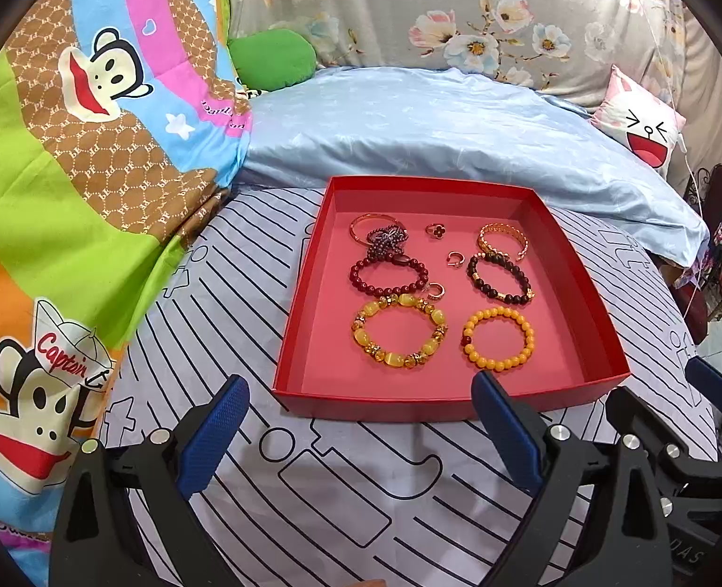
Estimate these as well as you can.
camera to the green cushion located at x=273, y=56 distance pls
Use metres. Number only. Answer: 0.70
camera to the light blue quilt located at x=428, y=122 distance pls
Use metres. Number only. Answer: 0.46
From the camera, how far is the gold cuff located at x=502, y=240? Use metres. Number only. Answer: 0.29
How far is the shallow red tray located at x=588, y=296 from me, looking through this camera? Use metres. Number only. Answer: 0.19
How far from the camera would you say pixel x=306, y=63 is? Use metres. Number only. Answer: 0.79
